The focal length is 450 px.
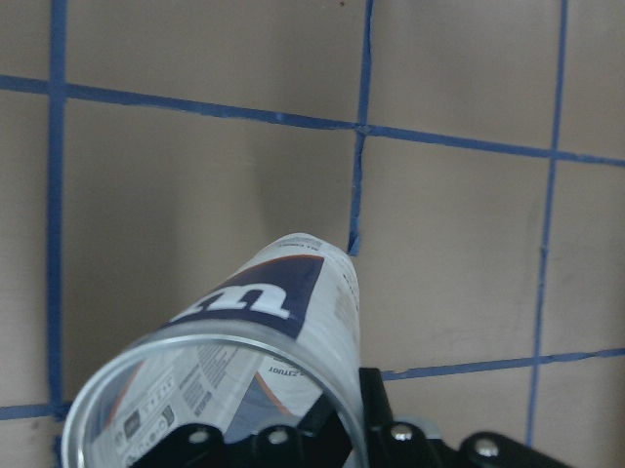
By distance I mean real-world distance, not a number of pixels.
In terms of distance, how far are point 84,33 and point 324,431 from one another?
33.6cm

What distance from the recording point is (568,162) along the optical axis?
51.5 centimetres

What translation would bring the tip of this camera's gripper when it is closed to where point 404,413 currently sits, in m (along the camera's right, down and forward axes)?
(0.078, 0.127, 0.302)

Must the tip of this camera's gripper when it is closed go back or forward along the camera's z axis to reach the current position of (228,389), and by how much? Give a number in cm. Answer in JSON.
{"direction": "forward", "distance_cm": 3.5}

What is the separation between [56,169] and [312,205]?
202 mm

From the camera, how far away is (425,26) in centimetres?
43.1

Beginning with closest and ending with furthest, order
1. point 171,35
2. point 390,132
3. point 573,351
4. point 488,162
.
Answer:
point 171,35, point 390,132, point 488,162, point 573,351

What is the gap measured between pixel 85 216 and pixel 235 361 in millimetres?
204

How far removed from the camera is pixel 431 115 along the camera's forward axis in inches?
17.39

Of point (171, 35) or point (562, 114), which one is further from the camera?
point (562, 114)

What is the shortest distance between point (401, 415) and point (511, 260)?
204 mm

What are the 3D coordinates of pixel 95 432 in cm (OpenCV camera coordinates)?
(-7.2, 6.5, 14.7)

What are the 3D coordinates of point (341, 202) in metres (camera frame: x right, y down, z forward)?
(0.023, -0.028, 0.415)

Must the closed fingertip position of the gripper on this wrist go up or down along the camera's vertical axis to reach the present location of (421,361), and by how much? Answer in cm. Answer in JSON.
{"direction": "down", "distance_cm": 7.3}

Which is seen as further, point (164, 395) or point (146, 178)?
point (146, 178)

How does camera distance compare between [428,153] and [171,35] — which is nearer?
[171,35]

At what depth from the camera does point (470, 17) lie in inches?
17.65

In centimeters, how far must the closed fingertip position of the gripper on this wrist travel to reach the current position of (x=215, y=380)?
6.4

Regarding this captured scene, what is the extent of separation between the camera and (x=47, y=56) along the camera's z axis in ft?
1.05

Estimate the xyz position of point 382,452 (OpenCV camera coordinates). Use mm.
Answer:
(16, 52, 107)

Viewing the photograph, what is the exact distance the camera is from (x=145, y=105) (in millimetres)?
348

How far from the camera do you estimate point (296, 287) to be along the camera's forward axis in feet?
0.61

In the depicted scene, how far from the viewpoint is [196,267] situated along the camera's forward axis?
37.3 centimetres

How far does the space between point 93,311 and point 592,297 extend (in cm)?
54.7

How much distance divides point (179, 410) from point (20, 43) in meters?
0.29

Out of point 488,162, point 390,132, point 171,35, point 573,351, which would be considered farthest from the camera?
point 573,351

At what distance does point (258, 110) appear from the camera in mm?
380
